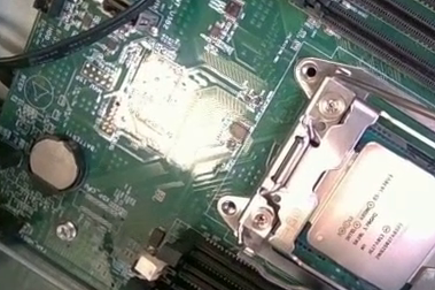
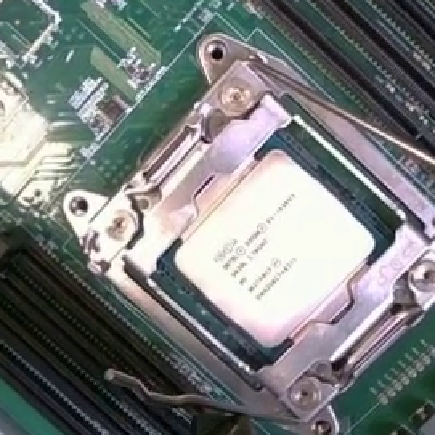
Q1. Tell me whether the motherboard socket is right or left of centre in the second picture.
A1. Left.

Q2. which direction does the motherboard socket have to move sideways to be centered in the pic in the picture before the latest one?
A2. Left.

